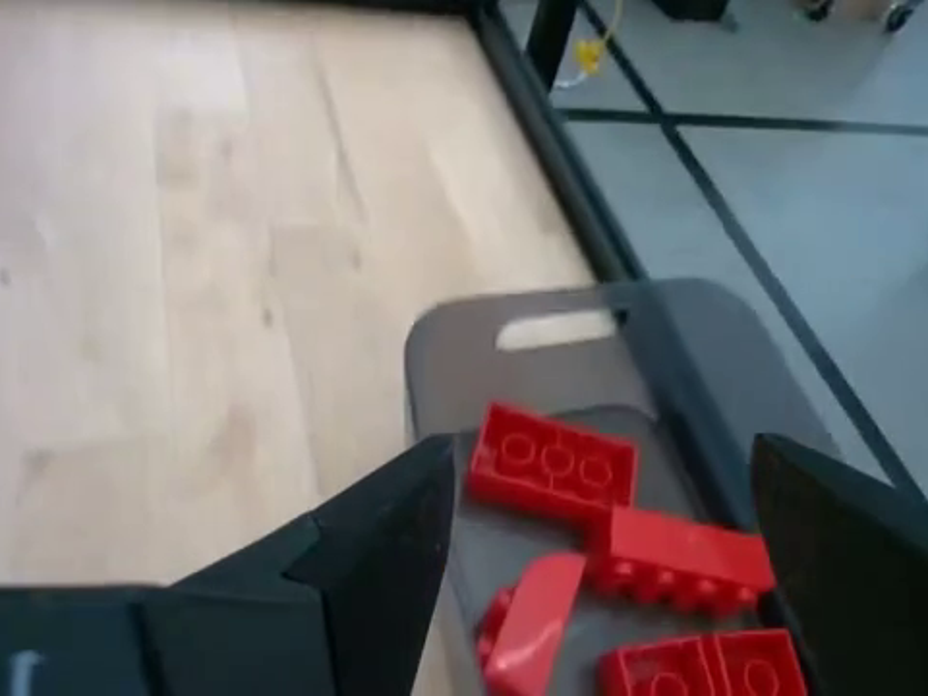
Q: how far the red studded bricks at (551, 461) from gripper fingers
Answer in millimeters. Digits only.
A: 136
